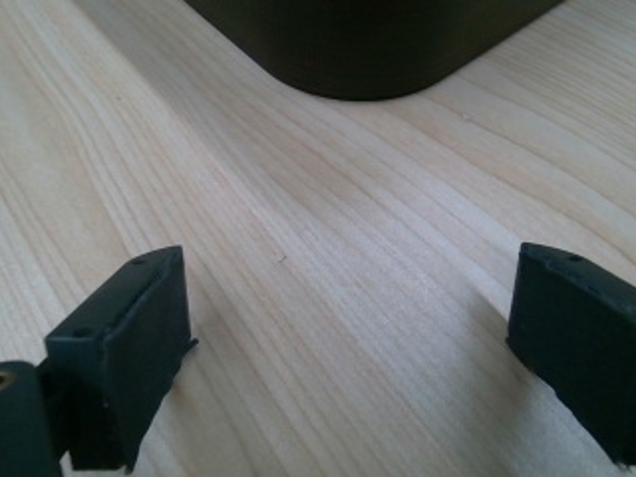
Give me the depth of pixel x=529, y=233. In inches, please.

4.6

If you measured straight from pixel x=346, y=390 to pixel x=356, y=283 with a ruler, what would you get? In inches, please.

1.0

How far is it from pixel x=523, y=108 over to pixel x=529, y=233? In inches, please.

1.9

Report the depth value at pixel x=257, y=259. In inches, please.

4.4

